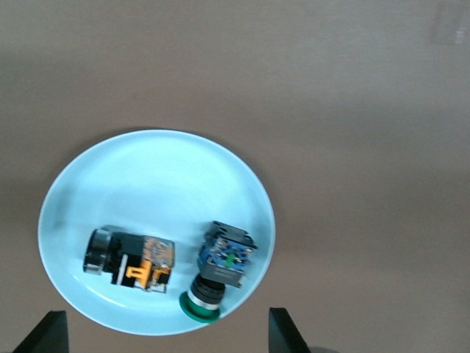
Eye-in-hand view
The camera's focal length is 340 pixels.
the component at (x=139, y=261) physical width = 4 centimetres
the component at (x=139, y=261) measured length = 6 centimetres
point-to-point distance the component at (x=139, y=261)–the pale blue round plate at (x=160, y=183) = 6 centimetres
